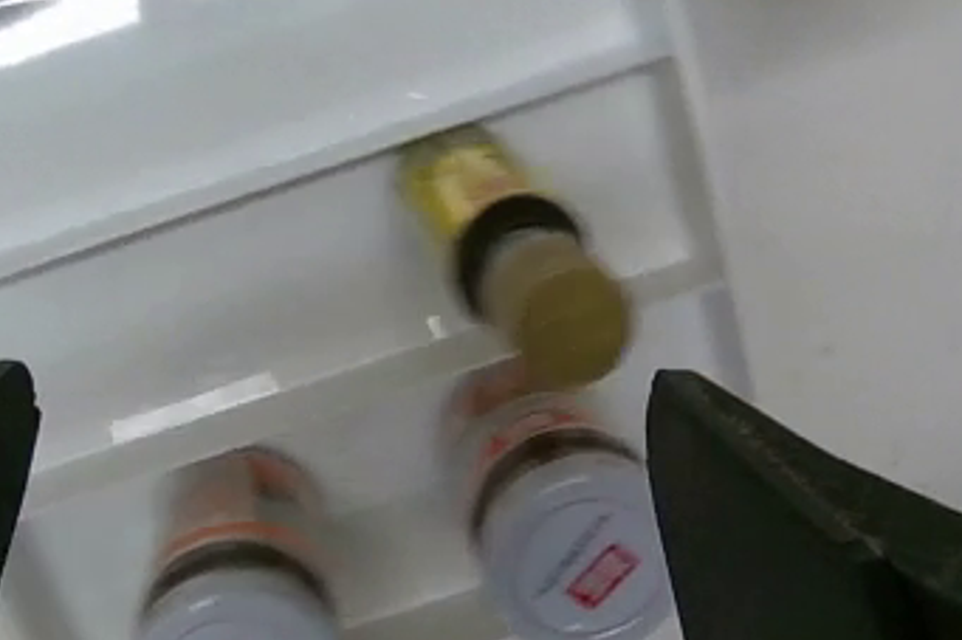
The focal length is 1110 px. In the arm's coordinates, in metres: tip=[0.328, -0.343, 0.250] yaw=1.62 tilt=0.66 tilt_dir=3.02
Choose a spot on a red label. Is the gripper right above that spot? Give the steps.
Red label: pixel (610, 568)
Going straight down, the gripper lands at: (276, 157)
Error right in the picture ≈ 0.090 m
Error up in the picture ≈ -0.107 m
Picture right, in the arm's axes = (cos(yaw), sin(yaw)) = (cos(1.62), sin(1.62)) = (-0.049, 0.999)
Picture up, in the arm's axes = (-sin(yaw), cos(yaw)) = (-0.999, -0.049)
Move = error right · picture right + error up · picture up = 0.090 · (-0.049, 0.999) + (-0.107) · (-0.999, -0.049) = (0.102, 0.095) m
Goal = tip + move = (0.328, -0.343) + (0.102, 0.095) = (0.430, -0.248) m
Distance to move = √(0.102² + 0.095²) = 0.139 m
Lined up (within 0.02 m)? 0.139 ≥ 0.02, so no
